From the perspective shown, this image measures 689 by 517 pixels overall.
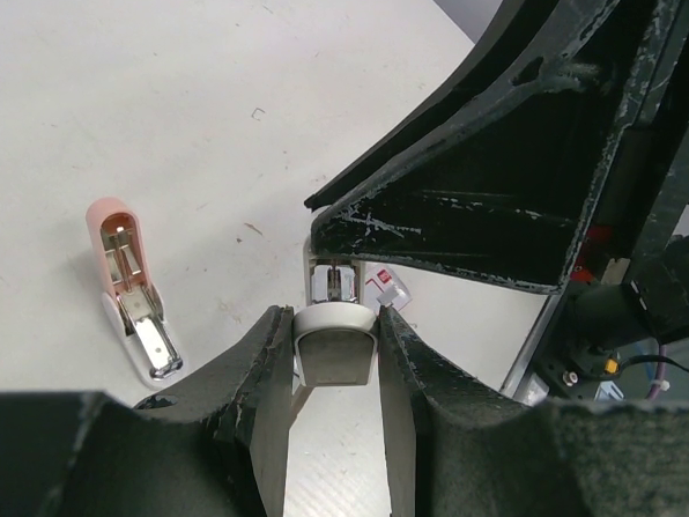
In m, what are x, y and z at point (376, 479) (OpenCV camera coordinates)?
(0.021, 0.146, 0.298)

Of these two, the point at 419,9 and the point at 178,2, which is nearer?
the point at 178,2

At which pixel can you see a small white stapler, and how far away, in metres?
(334, 323), 0.128 metres

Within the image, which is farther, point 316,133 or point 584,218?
point 316,133

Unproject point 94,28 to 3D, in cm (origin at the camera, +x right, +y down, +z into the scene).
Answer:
(-19.9, -18.3, 35.5)

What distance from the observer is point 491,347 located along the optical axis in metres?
0.40

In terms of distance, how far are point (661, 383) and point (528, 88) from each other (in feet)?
1.64

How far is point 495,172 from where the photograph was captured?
13.1 cm

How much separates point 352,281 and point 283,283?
0.19 meters

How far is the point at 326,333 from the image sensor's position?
0.13 m

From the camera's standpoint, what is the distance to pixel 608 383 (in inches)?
17.99

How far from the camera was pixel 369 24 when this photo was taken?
540 mm

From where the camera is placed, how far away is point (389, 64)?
52.2 centimetres

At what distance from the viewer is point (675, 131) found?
4.61 inches

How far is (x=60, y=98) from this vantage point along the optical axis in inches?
12.38

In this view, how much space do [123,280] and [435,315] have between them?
24.5 centimetres

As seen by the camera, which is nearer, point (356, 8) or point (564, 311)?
point (564, 311)

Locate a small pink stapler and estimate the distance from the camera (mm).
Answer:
(130, 290), 257 mm

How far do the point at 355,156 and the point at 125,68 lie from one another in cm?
20.5
